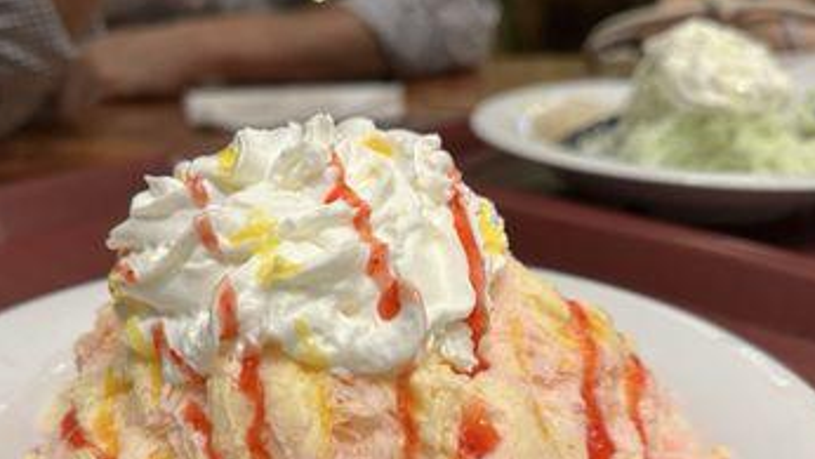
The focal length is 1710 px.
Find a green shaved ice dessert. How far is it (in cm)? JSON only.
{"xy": [719, 111], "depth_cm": 96.3}
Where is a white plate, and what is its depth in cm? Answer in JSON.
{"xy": [693, 184], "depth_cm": 88.3}
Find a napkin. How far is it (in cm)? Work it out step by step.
Pixel: (293, 104)
Opposite edges: (184, 109), (403, 97)
Span in the image = sqrt((403 - 184)^2 + (109 - 97)^2) = 219 px
Real span ≈ 14.7 cm
Distance from the camera = focal length * real span / span in the image = 1710 * 14.7 / 219 = 114.8 cm
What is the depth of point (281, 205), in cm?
64.0
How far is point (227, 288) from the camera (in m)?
0.620
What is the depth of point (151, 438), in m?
0.643
